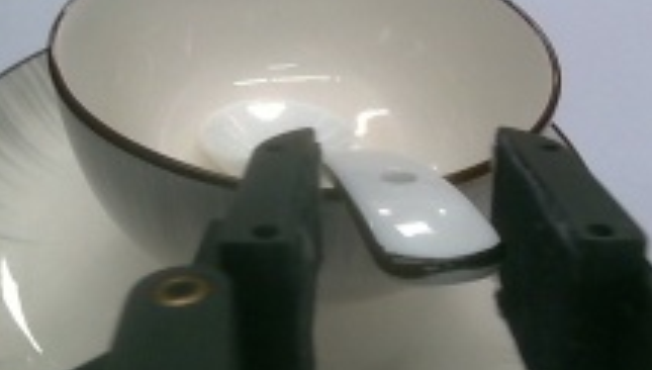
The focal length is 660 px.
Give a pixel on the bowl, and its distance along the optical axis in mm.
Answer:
(307, 65), 198 mm

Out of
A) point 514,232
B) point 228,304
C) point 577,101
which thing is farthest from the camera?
point 577,101

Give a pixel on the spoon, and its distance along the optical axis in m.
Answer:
(413, 219), 0.078 m

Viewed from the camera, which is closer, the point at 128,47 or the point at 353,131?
the point at 128,47

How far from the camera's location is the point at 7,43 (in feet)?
0.889

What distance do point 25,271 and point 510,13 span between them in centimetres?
14.4

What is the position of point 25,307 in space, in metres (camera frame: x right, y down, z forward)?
(-0.074, 0.030, 0.166)

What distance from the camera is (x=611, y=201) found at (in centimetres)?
7.8

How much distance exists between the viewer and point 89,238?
7.38 inches

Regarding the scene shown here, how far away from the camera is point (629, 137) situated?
0.254m

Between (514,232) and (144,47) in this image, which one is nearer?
(514,232)

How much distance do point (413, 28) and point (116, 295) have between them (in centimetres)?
11.0

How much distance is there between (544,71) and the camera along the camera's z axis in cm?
15.0

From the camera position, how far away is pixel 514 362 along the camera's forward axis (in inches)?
6.19

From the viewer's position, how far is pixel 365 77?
19.6 cm

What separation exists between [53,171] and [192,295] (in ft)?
0.483

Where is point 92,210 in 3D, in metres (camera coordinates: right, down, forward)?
(-0.068, 0.007, 0.195)

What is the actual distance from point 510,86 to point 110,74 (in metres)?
0.100

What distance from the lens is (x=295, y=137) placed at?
0.332ft
